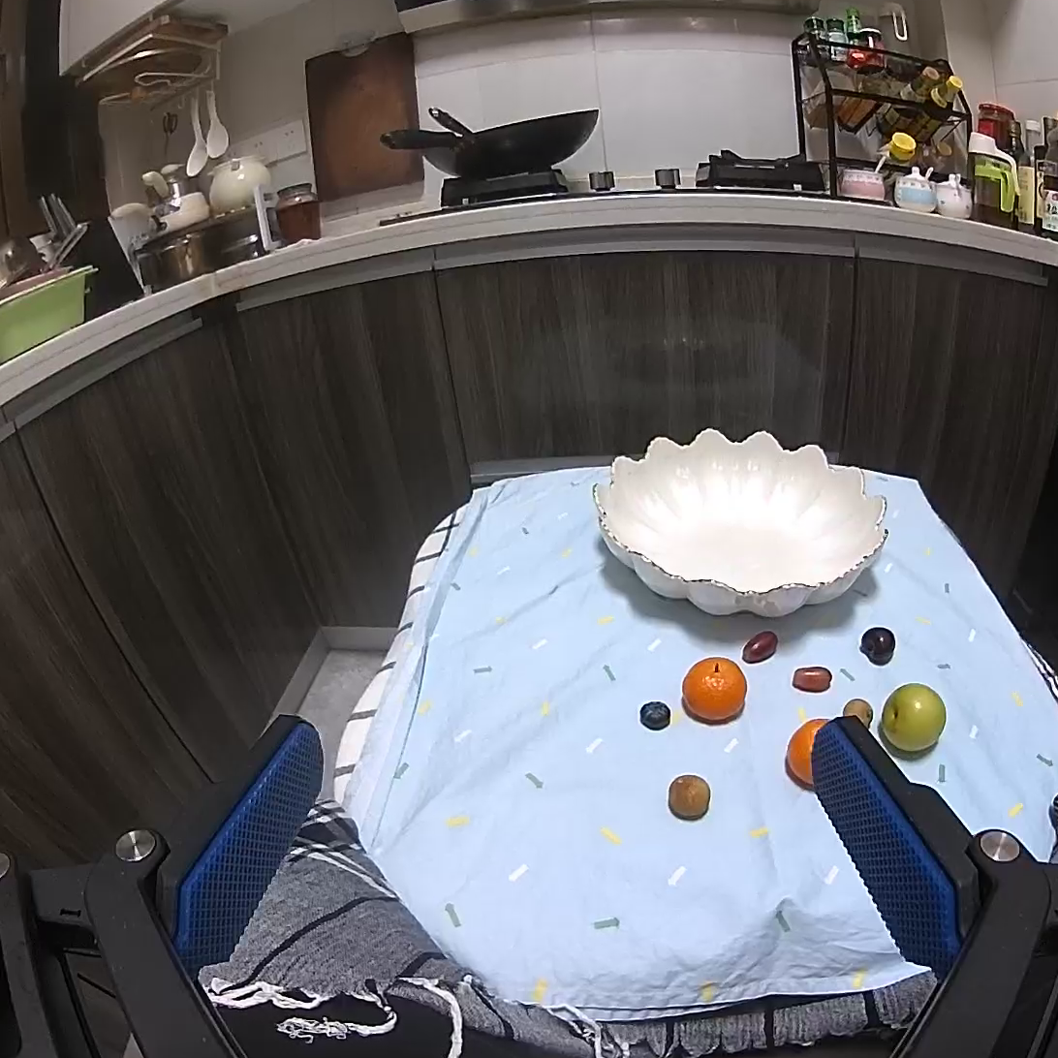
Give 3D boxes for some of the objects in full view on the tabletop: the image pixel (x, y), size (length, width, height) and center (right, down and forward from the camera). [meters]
1. green apple: [913, 718], [0.047, 0.033, 0.039], [0.265, 0.136, 0.336] m

